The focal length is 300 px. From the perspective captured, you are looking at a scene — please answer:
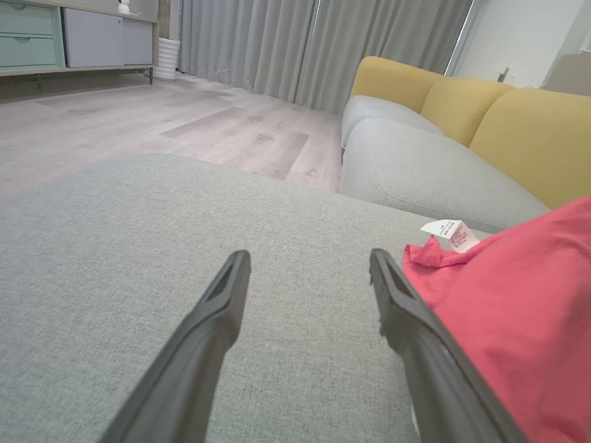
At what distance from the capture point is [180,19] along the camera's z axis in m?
3.39

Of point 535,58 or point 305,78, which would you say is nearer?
point 535,58

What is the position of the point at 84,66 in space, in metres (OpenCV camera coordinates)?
(-1.320, -0.976, 1.933)

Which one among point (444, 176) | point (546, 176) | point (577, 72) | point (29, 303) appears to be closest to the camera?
point (29, 303)

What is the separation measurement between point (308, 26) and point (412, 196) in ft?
10.83

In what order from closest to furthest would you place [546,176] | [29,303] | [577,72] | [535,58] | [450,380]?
[450,380]
[29,303]
[546,176]
[577,72]
[535,58]

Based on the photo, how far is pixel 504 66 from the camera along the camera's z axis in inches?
79.00

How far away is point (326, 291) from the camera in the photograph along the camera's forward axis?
0.26m

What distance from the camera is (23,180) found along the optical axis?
1001 millimetres

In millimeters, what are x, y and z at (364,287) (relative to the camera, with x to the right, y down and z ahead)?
(64, 61, 270)

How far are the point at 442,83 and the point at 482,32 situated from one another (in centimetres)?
82.5

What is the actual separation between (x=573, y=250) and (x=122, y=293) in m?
0.35

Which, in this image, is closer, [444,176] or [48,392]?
[48,392]

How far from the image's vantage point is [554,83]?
147.4 centimetres

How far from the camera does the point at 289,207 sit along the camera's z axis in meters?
0.38

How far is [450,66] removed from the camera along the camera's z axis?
10.132ft

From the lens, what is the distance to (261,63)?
348.7cm

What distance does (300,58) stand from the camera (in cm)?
340.2

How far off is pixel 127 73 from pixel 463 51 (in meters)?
3.19

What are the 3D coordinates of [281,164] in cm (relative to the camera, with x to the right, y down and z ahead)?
(-7.1, -30.6, 164.8)

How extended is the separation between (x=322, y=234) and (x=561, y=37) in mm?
2069

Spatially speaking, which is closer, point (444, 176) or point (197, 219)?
point (197, 219)

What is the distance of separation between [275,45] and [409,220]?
11.659ft
